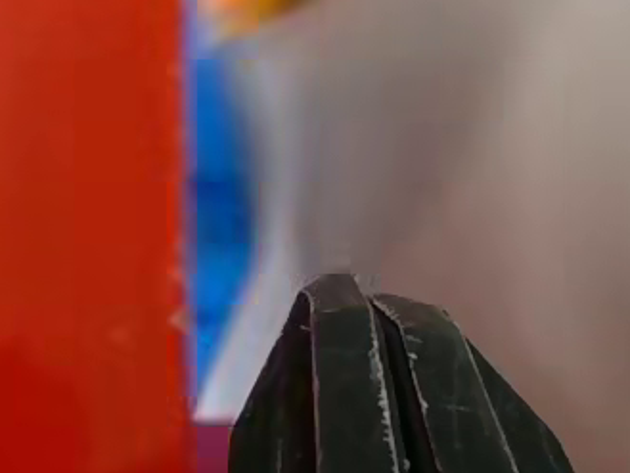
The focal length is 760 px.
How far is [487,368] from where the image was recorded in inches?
2.91

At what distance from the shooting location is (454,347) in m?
0.074

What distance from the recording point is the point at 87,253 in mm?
66

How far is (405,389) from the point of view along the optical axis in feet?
0.230

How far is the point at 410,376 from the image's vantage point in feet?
0.232

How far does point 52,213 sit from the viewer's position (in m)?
0.067

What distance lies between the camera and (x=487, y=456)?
6.3 cm

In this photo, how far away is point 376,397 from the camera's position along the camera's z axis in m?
0.066

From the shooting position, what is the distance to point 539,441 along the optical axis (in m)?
0.066
